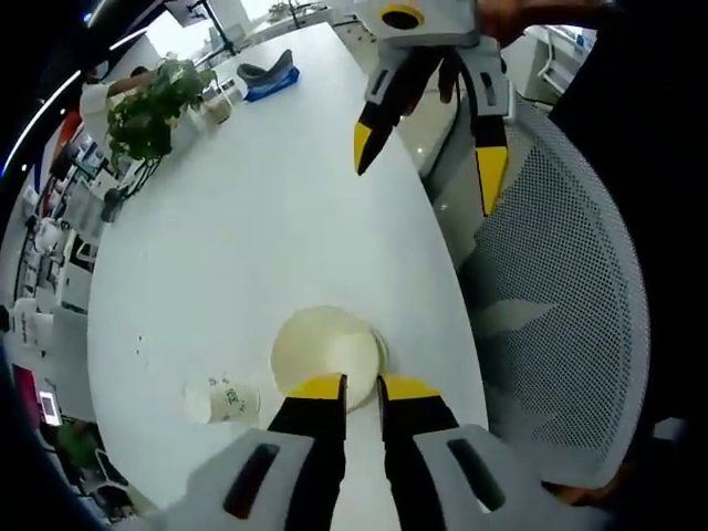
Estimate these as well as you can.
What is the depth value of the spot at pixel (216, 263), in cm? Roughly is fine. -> 33 centimetres.
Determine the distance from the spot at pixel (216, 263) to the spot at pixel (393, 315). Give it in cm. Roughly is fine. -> 29 centimetres.
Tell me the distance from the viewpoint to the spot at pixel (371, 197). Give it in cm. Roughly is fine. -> 32 centimetres.
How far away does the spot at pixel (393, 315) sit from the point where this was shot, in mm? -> 260 millimetres.
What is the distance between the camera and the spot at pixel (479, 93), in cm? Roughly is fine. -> 11 centimetres.
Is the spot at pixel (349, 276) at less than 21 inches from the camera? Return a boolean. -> True
